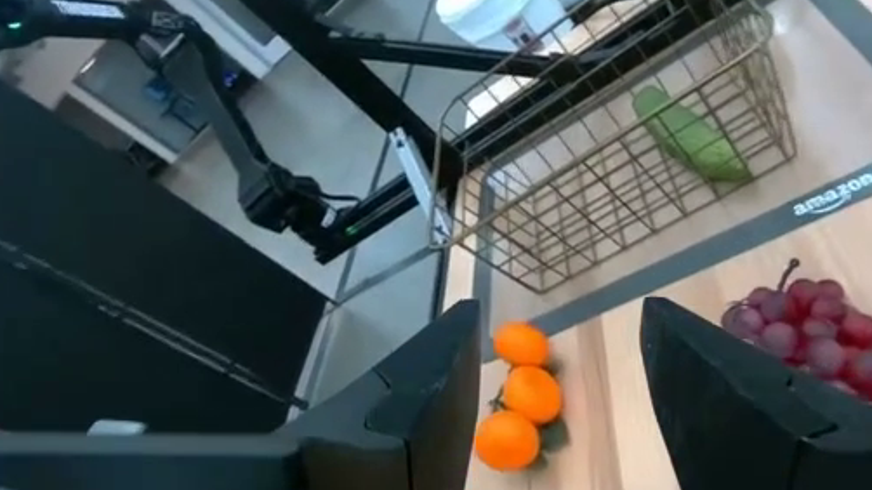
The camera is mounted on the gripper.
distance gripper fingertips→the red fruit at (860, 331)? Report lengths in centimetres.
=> around 24.4cm
